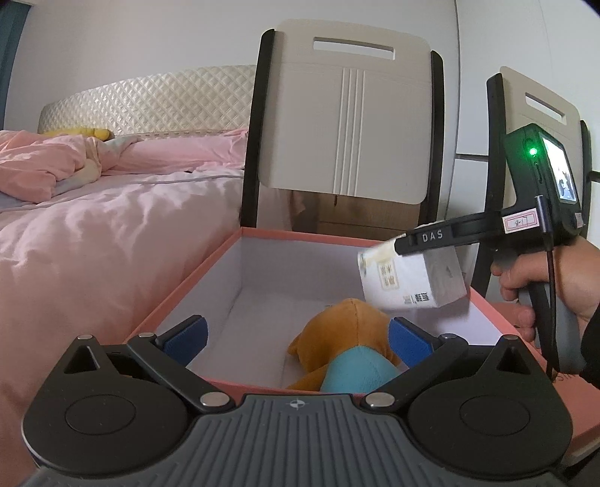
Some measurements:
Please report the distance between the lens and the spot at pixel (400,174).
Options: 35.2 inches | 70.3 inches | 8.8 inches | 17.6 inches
17.6 inches
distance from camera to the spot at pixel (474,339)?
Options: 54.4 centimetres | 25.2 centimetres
25.2 centimetres
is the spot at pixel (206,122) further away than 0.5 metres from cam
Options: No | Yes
Yes
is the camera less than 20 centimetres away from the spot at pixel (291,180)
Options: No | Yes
No
